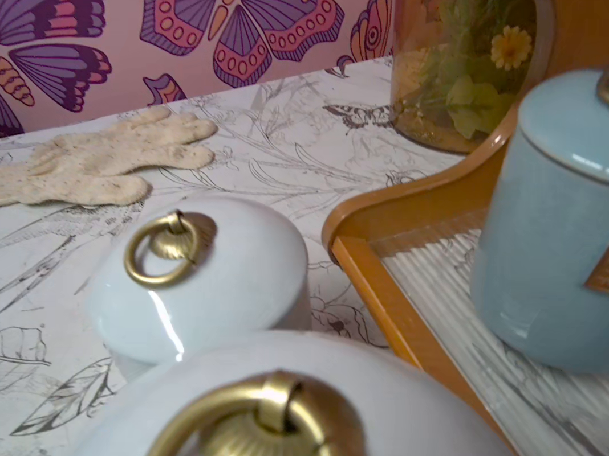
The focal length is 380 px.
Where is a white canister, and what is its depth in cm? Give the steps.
Position in the image: (203, 276)
Endpoints: (88, 309), (305, 247)
Apparent size = √((305 - 88)² + (309 - 247)²) = 226 px
Actual size ≈ 7.2 cm
Depth = focal length × actual size / apparent size = 380 × 7.2 / 226 = 12.1 cm
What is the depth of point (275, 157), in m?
0.34
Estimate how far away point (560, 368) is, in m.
0.16
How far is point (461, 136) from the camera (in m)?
0.31
